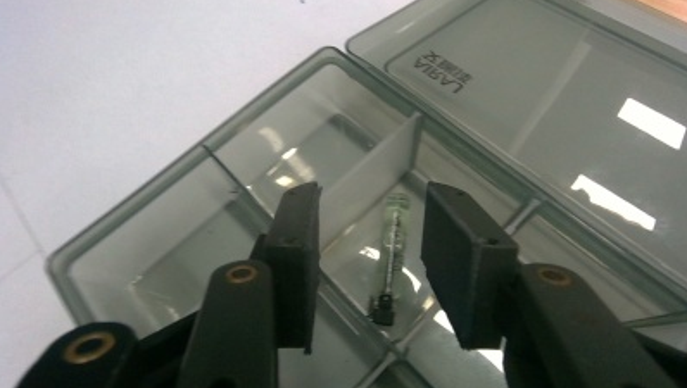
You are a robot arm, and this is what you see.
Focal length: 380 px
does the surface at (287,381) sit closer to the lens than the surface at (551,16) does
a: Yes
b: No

a

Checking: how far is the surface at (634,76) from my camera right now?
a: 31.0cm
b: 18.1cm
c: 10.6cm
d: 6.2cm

b

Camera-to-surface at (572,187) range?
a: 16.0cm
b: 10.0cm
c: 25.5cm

a

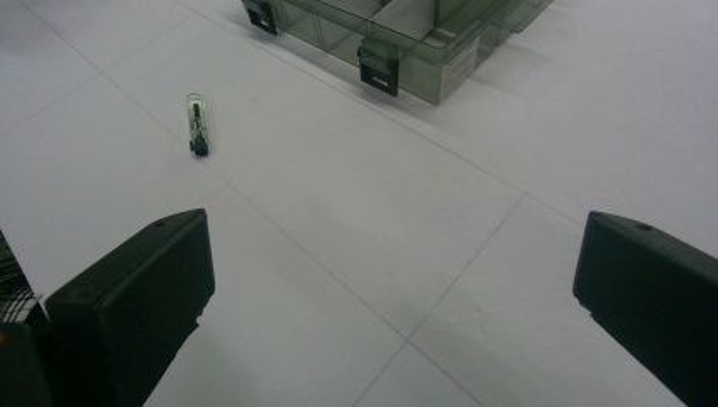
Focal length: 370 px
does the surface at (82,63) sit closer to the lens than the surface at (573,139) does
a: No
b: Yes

a

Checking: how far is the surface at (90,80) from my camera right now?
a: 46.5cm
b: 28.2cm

b

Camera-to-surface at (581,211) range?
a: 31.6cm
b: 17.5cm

b

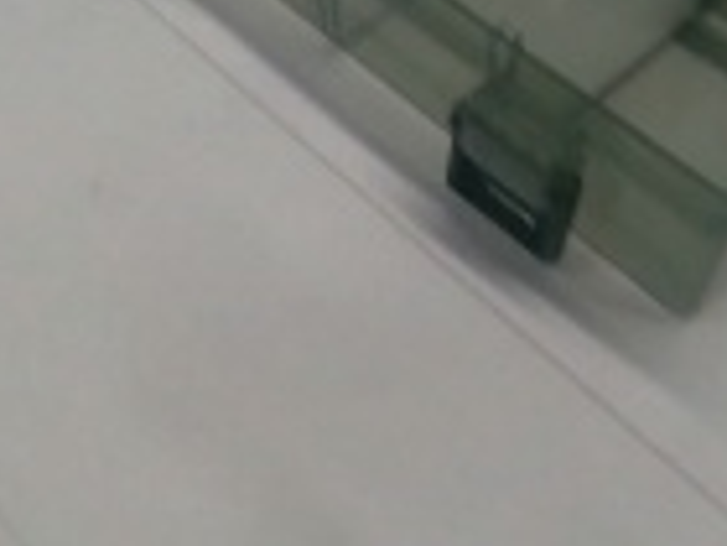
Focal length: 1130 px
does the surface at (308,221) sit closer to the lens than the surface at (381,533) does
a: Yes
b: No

b

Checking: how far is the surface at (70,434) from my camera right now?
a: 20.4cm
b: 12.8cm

a

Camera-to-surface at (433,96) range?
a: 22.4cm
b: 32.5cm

a

